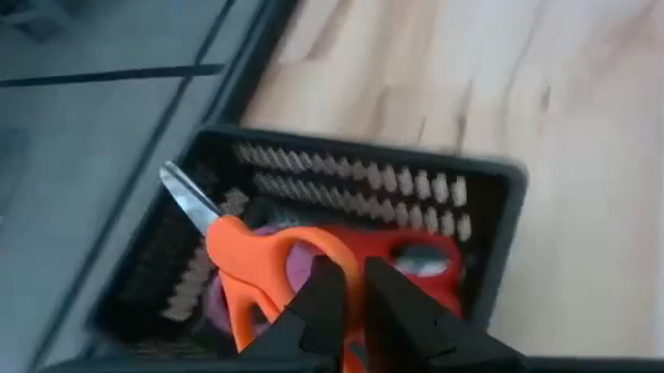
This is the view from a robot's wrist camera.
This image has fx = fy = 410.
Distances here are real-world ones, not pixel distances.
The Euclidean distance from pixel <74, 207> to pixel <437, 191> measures 204 cm.
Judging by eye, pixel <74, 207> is 179 cm from the camera.
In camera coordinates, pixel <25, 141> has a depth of 232 cm.
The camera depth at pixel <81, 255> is 161 cm.
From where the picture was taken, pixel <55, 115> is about 231 cm away.
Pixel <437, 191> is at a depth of 14 cm.
